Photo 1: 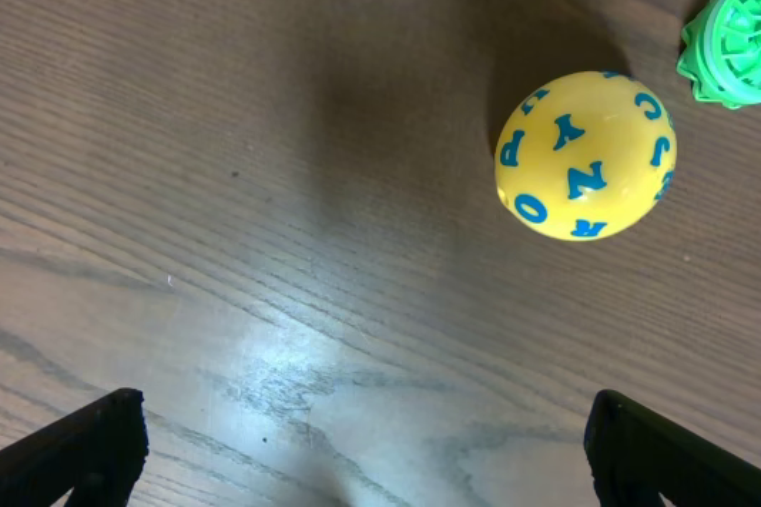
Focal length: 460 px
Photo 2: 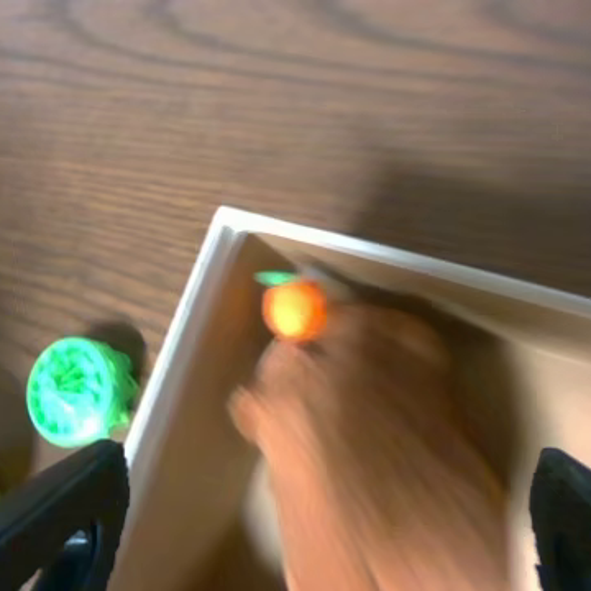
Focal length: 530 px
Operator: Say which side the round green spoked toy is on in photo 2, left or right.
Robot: left
